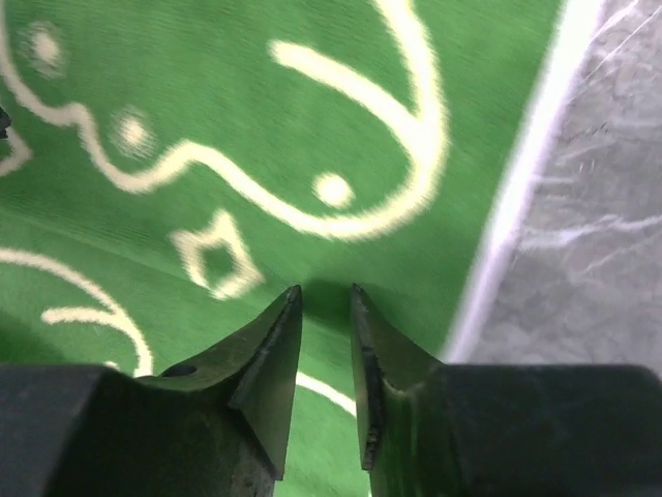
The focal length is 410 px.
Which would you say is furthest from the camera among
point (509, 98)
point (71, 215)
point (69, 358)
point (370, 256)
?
point (69, 358)

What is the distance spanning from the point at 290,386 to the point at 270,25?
0.11m

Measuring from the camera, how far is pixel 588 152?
4.49 inches

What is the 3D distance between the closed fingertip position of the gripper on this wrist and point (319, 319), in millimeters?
18

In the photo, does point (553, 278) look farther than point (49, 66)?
No

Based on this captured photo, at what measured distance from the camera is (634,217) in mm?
117

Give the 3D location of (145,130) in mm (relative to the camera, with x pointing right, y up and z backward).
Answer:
(-74, 44, -155)

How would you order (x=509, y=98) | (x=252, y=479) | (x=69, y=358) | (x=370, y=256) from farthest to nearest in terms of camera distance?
(x=69, y=358)
(x=370, y=256)
(x=509, y=98)
(x=252, y=479)

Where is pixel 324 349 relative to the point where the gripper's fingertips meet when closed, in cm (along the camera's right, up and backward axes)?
(-0.1, -2.4, -1.8)

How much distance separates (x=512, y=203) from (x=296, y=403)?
0.13m

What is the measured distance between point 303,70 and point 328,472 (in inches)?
7.01

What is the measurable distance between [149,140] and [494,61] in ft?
0.41

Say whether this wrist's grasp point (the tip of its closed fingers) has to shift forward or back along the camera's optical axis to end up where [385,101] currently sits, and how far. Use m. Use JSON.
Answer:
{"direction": "back", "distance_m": 0.024}

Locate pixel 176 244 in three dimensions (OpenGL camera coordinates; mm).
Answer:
(-67, 1, -168)

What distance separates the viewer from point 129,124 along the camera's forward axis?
156mm

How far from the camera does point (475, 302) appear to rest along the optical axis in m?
0.14

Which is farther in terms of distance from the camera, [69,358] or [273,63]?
[69,358]

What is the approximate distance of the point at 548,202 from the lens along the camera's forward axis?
122mm

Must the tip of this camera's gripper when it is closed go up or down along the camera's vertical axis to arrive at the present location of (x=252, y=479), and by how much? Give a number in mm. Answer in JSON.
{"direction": "down", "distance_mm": 27}

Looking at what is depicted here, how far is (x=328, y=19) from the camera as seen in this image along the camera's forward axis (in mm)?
121

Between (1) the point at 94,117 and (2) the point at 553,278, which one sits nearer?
(2) the point at 553,278

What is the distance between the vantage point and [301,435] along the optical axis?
0.626 feet

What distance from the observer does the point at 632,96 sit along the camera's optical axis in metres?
0.11

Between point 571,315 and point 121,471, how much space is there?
0.14m

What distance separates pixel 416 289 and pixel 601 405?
0.11 m

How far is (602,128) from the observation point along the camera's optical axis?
0.364ft

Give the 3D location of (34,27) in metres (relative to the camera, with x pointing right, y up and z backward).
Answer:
(-0.115, 0.083, -0.152)
